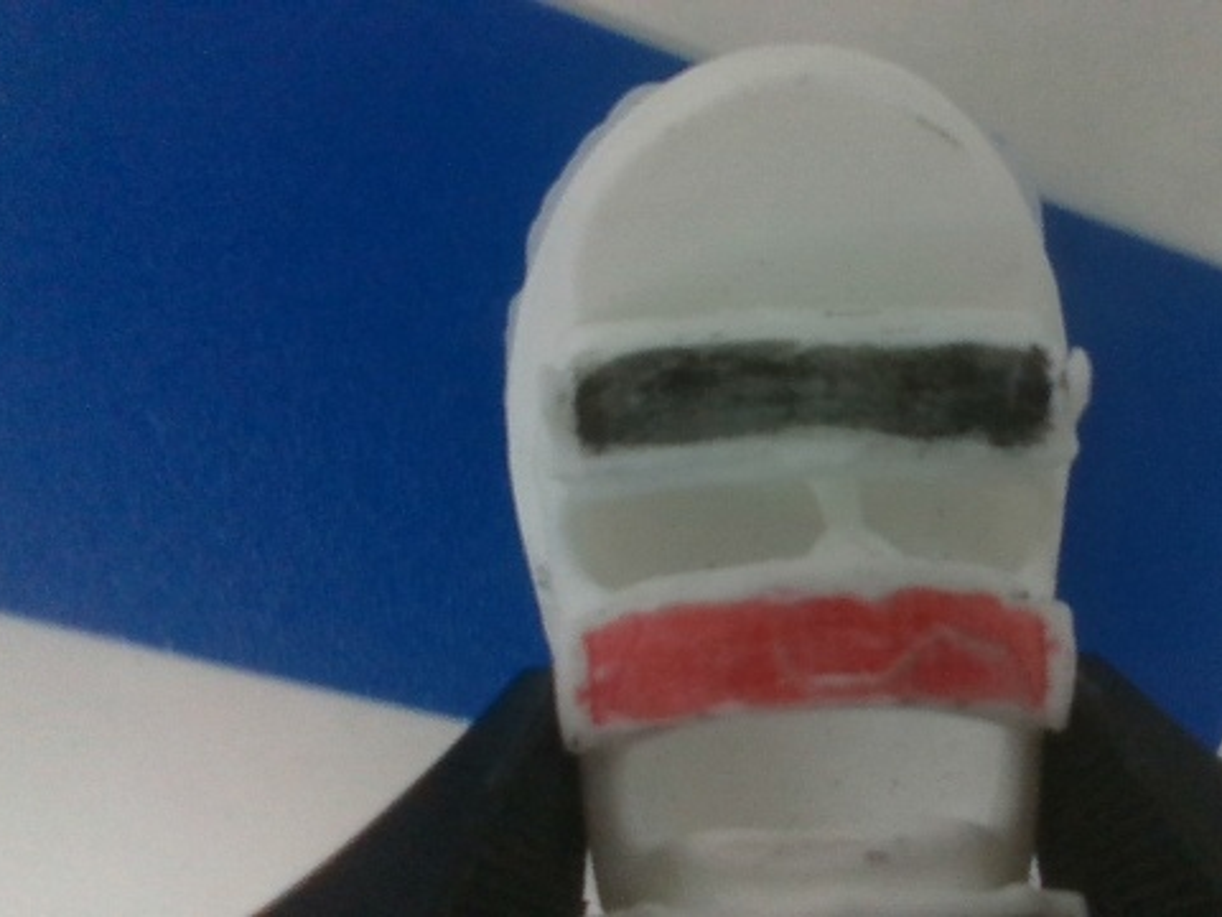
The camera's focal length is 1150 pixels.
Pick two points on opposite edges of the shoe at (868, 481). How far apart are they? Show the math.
Actual size ≈ 8.0 cm
Endpoints: (512, 481), (1067, 481)
Size in pixels = 1067 - 512 = 555 px
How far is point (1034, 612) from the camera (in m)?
0.17
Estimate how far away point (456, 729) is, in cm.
16.9
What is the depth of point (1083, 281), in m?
0.16
